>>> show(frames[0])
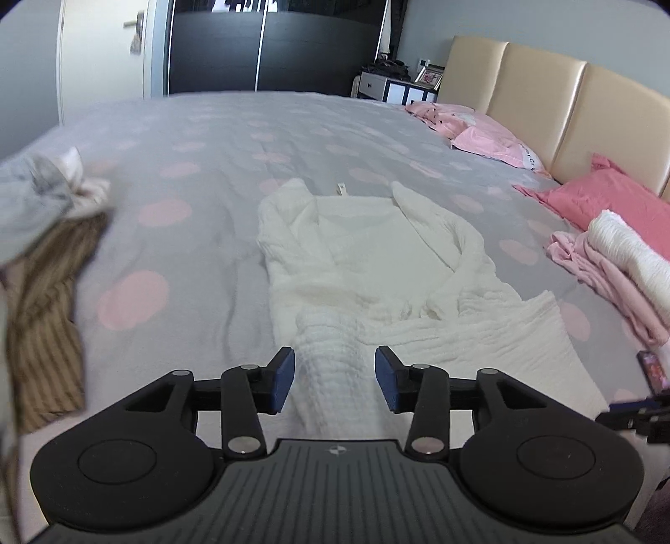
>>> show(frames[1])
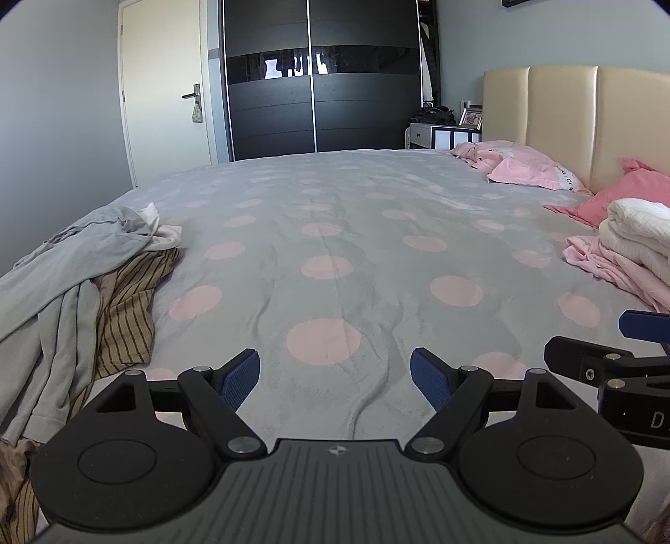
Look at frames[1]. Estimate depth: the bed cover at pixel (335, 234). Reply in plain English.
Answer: By my estimate, the bed cover at pixel (335, 234) is 0.545 meters from the camera.
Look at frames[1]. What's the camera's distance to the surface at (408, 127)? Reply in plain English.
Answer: In camera coordinates, the surface at (408, 127) has a depth of 2.331 meters.
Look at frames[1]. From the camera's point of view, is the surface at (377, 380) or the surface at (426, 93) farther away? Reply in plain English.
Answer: When the surface at (426, 93) and the surface at (377, 380) are compared by camera distance, the farther is the surface at (426, 93).
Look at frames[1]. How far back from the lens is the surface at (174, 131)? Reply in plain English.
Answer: The z-distance from the camera to the surface at (174, 131) is 2.138 meters.
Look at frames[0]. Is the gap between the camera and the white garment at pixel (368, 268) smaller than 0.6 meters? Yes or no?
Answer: Yes.
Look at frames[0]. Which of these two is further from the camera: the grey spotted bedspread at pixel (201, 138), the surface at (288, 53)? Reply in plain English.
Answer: Out of the grey spotted bedspread at pixel (201, 138) and the surface at (288, 53), the one further from the camera is the surface at (288, 53).
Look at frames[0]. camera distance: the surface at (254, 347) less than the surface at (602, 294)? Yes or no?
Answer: Yes.
